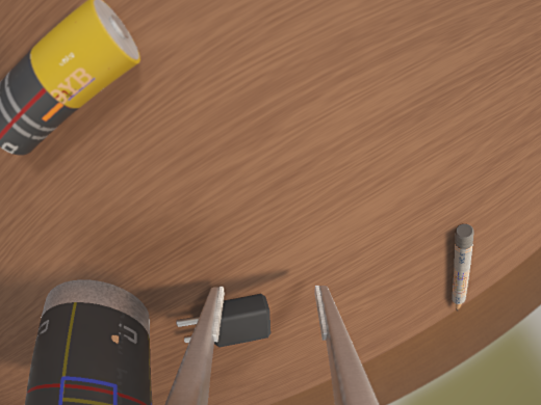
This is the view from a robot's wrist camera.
is the bottle located at (89, 397) closer than 0.053 m to the camera
Answer yes or no.
Answer: No
Judge whether the charger located at (239, 321) lies more than 0.3 m away from the camera. Answer yes or no.
Answer: No
Checking: how far is point (539, 21) from my camera right now?
Answer: I'd say 0.115 m.
